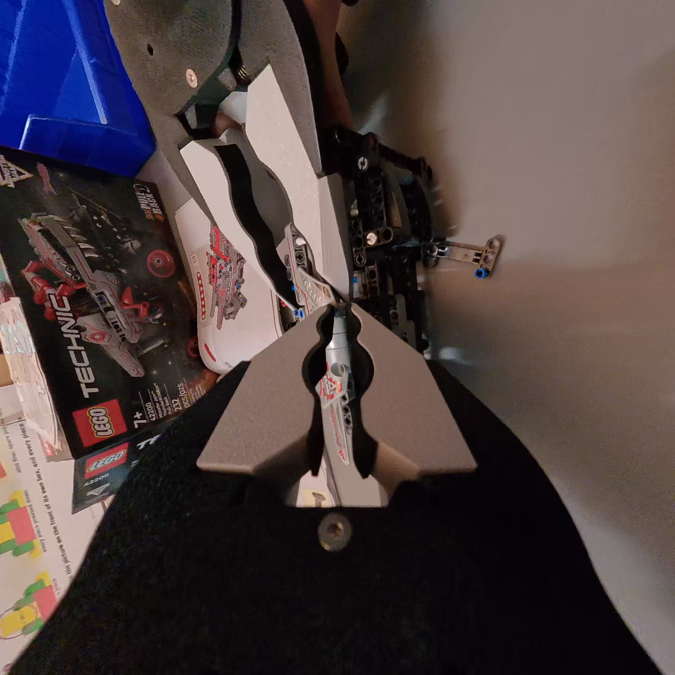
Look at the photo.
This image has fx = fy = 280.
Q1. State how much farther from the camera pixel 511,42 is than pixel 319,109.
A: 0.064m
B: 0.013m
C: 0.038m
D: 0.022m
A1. C: 0.038m

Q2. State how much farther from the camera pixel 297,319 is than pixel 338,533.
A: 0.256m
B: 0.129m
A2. B: 0.129m

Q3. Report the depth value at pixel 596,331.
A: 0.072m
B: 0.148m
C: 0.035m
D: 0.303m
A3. B: 0.148m

